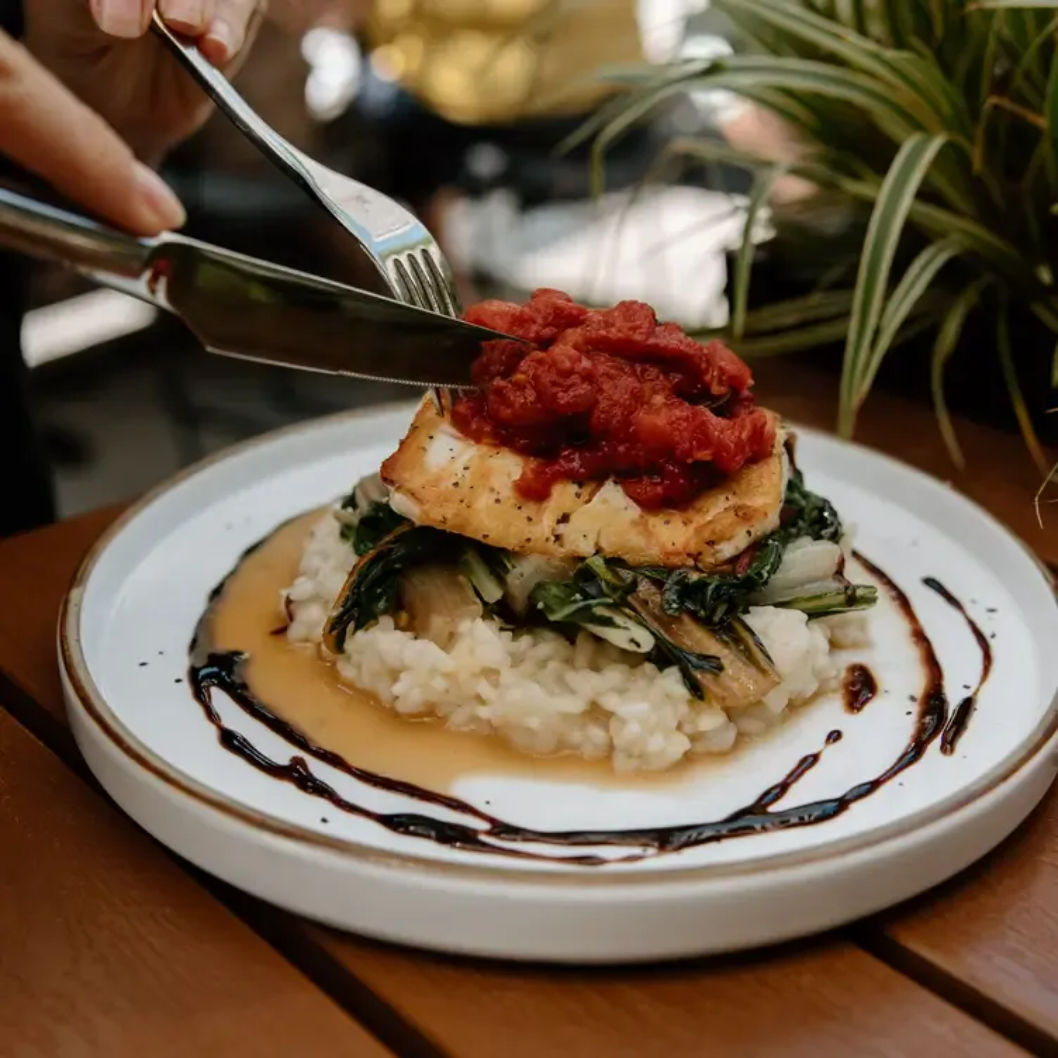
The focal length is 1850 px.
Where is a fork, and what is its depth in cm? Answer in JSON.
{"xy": [342, 197], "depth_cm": 53.8}
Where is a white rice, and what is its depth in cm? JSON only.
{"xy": [553, 678], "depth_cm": 49.2}
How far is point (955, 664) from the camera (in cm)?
50.7
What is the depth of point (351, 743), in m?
0.479
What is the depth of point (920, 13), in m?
0.688
